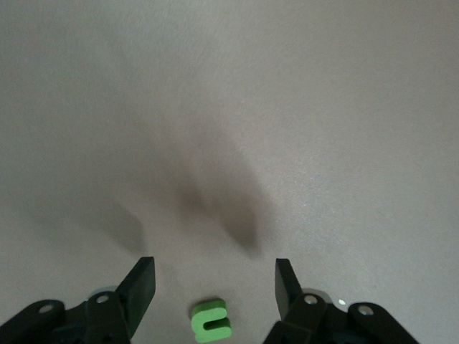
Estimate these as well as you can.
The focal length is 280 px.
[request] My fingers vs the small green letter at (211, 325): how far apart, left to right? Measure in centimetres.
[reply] 0.3 cm to the left
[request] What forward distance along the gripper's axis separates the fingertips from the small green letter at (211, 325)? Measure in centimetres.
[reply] Around 1.0 cm
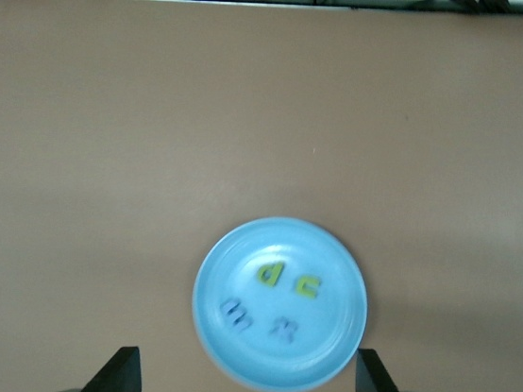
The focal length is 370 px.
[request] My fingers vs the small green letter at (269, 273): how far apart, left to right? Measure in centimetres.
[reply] 0.8 cm to the right
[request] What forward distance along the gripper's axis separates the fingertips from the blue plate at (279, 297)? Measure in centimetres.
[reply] Around 27.0 cm
